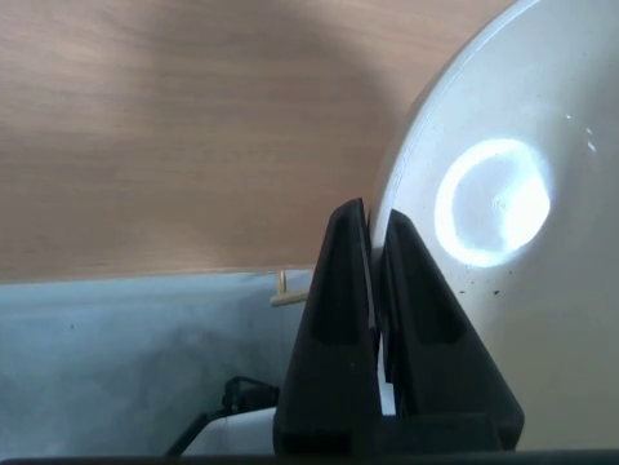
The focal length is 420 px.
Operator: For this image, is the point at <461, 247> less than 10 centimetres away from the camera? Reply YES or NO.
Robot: NO
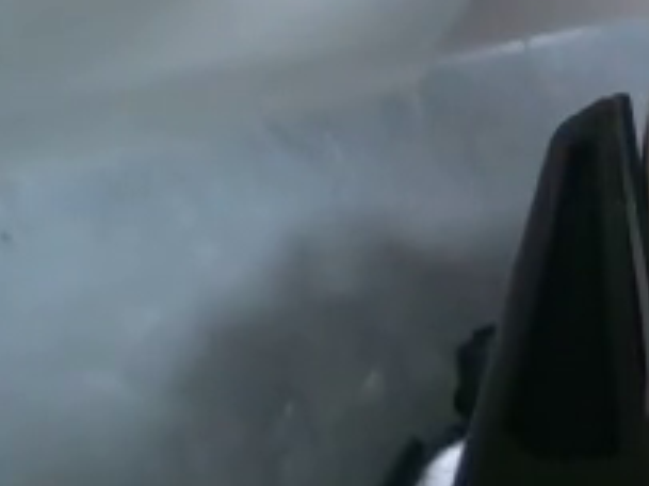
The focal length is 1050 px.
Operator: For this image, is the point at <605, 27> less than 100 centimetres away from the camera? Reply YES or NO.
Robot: YES
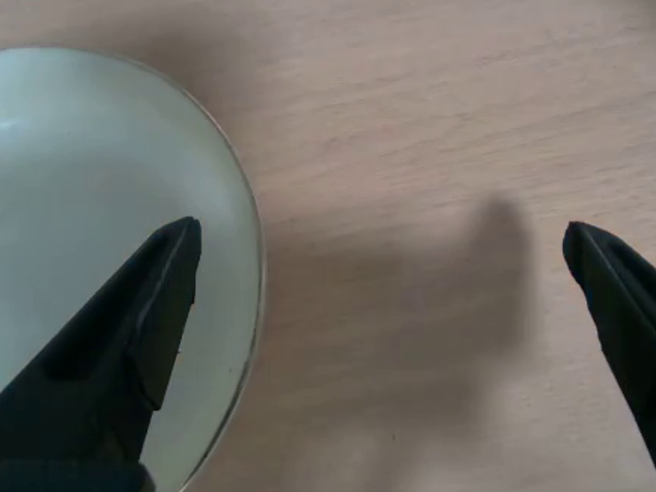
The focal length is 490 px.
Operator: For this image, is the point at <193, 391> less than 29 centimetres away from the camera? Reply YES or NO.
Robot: YES
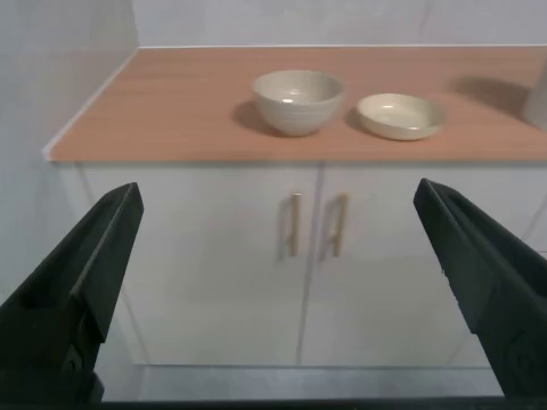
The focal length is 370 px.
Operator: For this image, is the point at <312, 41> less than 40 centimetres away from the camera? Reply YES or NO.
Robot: NO
